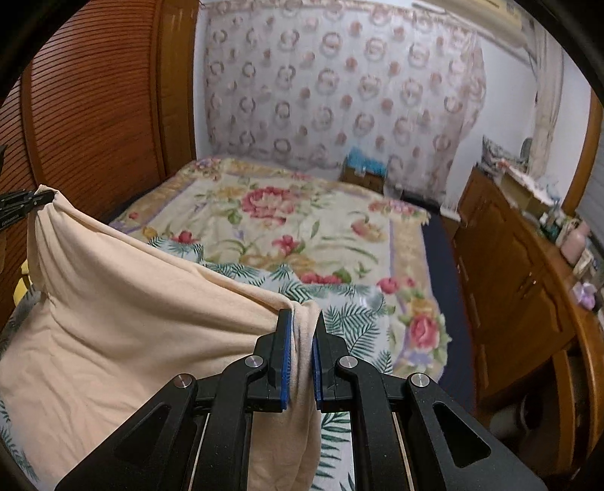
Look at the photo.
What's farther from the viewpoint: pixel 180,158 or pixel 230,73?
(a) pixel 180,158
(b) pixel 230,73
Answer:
b
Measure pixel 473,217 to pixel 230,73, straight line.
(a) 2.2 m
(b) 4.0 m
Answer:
a
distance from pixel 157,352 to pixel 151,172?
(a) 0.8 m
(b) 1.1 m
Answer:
b
